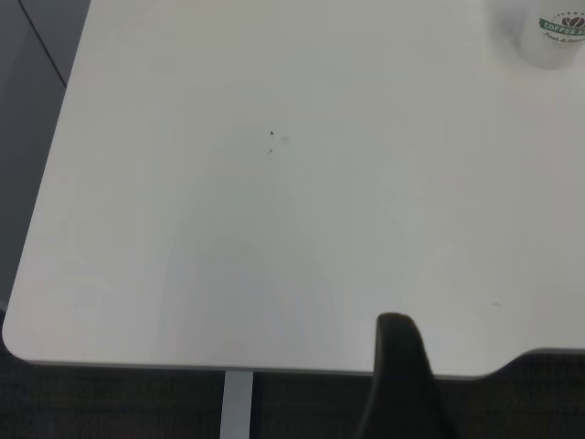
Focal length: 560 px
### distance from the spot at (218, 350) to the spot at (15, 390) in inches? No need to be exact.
About 42 inches.

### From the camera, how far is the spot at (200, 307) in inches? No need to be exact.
About 19 inches.

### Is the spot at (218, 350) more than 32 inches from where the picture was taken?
Nope.

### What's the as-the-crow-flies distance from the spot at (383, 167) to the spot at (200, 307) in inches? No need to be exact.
About 9 inches.

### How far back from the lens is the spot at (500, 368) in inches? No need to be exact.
About 18 inches.

